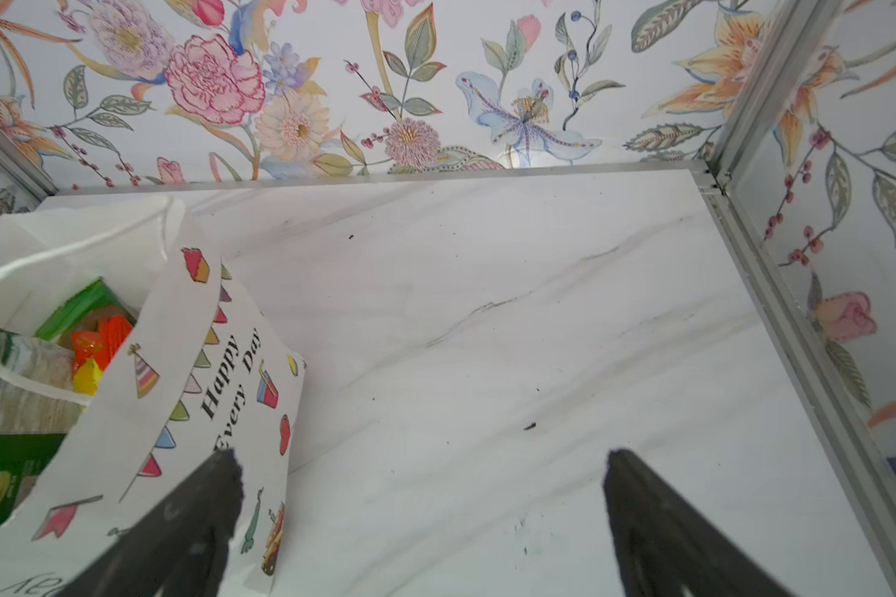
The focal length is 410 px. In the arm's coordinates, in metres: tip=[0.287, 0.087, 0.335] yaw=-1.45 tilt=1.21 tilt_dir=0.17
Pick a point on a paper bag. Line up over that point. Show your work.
Paper bag: pixel (201, 384)
Where the gripper would land: (474, 596)
Error right in the image ≈ -0.152 m
Error up in the image ≈ 0.082 m
Image right, in the arm's axes = (cos(yaw), sin(yaw)) = (cos(-1.45), sin(-1.45)) = (0.121, -0.993)
Image up, in the arm's axes = (-sin(yaw), cos(yaw)) = (0.993, 0.121)
Move = error right × image right + error up × image up = -0.152 × (0.121, -0.993) + 0.082 × (0.993, 0.121) = (0.063, 0.161) m
Target = tip + move = (0.287, 0.087) + (0.063, 0.161) = (0.350, 0.248) m
Length of the move = √(0.063² + 0.161²) = 0.173 m
Already lined up (within 0.02 m)? 0.173 ≥ 0.02, so no
